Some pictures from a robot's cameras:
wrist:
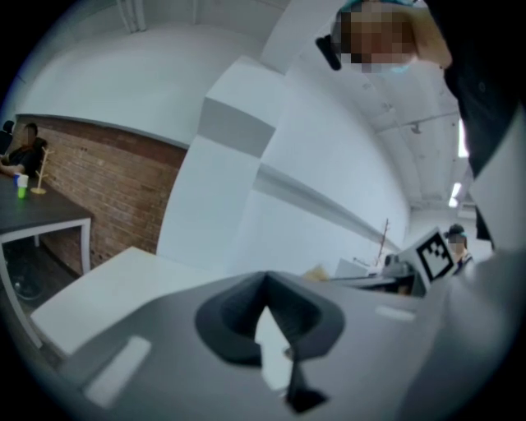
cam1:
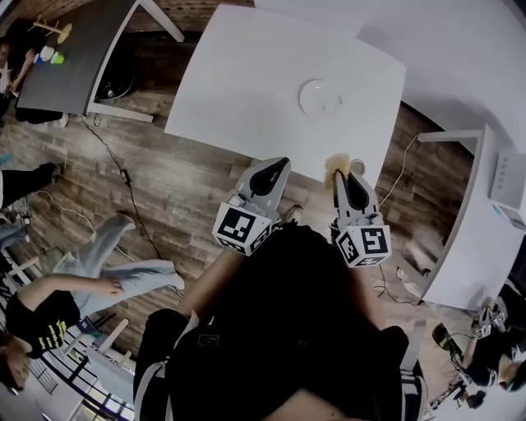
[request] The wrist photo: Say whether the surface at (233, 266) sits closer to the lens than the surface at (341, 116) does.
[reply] Yes
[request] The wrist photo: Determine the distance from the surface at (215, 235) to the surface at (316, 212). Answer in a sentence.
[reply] The surface at (316, 212) lies at a distance from the surface at (215, 235) of about 95.7 cm.
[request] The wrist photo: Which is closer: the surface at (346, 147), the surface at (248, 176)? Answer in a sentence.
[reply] The nearer to the camera, of the surface at (346, 147) and the surface at (248, 176), is the surface at (248, 176).
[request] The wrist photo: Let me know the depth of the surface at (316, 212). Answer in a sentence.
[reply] The surface at (316, 212) has a depth from the camera of 117.5 cm.
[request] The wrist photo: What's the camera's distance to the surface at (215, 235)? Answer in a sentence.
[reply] The distance between the camera and the surface at (215, 235) comes out to 65.7 cm.
